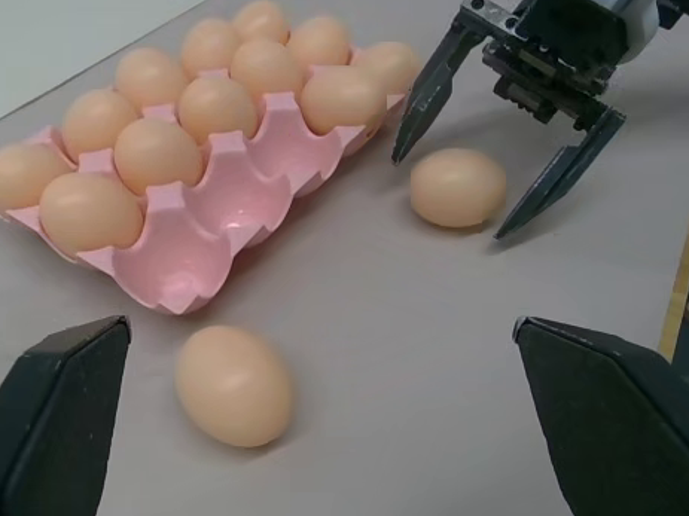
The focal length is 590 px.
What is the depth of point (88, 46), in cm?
41.9
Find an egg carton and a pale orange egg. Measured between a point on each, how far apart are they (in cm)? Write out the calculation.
Egg carton: at (200, 226), depth ≈ 25.9 cm
Pale orange egg: at (156, 155), depth ≈ 26.4 cm
Offset in the image plane ≈ 3.9 cm
Depth offset = 26.4 - 25.9 = 0.5 cm
Distance = sqrt(offset in the image plane^2 + depth offset^2) = sqrt(3.9^2 + 0.5^2) = 3.9 cm
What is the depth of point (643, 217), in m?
0.29
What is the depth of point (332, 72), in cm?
29.9
